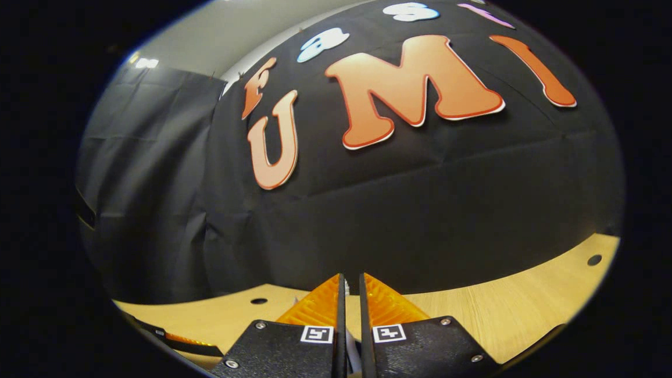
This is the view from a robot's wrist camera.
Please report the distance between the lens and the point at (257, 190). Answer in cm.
63.2 centimeters
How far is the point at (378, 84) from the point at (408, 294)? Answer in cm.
55.5 centimeters
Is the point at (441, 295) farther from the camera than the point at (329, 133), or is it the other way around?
The point at (329, 133)
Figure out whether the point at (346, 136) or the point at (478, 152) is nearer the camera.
The point at (478, 152)
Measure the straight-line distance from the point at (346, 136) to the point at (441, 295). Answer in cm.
45.8 centimeters
